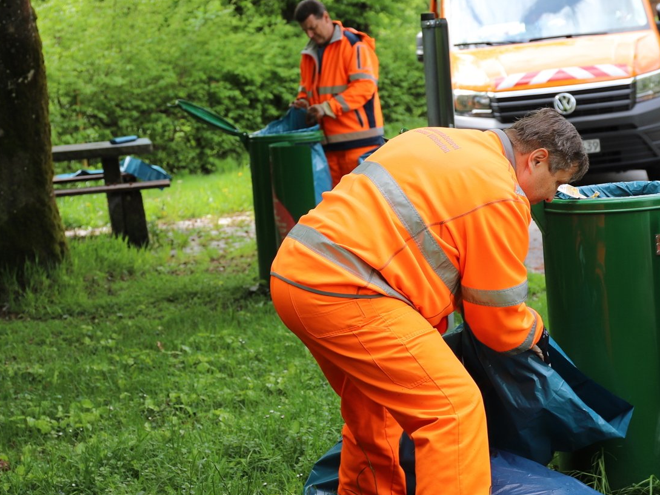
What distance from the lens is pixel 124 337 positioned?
22.4 feet

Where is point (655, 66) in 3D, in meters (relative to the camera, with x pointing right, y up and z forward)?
(2.98, 1.66, 9.80)

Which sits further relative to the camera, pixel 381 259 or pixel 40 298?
pixel 40 298

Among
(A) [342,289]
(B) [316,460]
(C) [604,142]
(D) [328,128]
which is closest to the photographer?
(A) [342,289]

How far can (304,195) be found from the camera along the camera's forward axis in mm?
7104

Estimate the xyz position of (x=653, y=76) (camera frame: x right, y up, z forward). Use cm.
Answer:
(295, 156, 974)

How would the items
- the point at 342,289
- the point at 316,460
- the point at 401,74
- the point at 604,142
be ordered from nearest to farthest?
the point at 342,289, the point at 316,460, the point at 604,142, the point at 401,74

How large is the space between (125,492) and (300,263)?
1.61 metres

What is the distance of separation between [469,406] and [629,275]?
0.81 metres

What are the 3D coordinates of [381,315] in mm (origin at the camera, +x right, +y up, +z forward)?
(143, -190, 2985)

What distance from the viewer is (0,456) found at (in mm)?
4727

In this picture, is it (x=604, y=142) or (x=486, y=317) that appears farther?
(x=604, y=142)

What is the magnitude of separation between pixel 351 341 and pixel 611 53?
7.60 metres

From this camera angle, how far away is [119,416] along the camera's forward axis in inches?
204

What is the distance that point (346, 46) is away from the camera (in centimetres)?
760

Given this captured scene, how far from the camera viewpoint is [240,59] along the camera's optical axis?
56.1 feet

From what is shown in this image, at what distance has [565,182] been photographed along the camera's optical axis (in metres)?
3.25

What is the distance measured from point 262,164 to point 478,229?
4.59m

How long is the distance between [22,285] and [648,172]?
5781 mm

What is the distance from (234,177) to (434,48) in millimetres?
9977

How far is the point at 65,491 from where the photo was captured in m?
4.28

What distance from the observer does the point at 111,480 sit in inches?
169

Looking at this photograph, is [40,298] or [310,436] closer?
[310,436]
